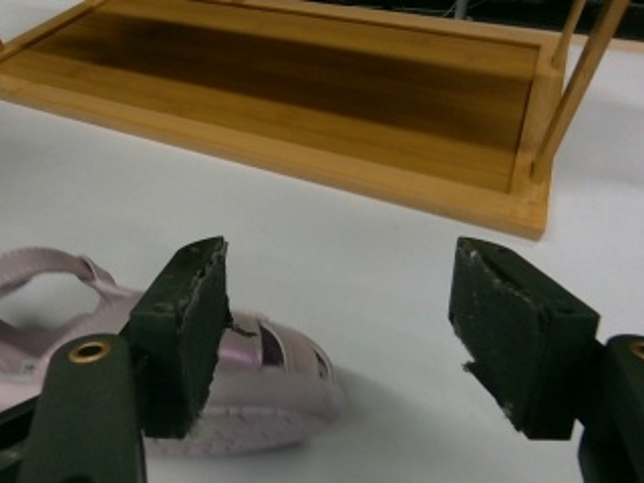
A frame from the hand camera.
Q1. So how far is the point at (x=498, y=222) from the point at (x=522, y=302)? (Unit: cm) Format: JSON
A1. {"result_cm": 16.9}

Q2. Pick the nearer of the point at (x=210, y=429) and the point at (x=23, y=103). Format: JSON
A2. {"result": "point at (x=210, y=429)"}

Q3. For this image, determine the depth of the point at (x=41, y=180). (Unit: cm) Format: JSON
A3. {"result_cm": 27.2}

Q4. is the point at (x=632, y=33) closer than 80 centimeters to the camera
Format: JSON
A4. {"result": false}

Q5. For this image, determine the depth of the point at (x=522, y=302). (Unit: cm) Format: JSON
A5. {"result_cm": 7.5}

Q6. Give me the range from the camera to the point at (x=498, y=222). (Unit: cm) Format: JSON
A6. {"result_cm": 23.3}

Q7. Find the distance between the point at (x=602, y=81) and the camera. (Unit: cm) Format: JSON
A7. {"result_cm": 32.9}

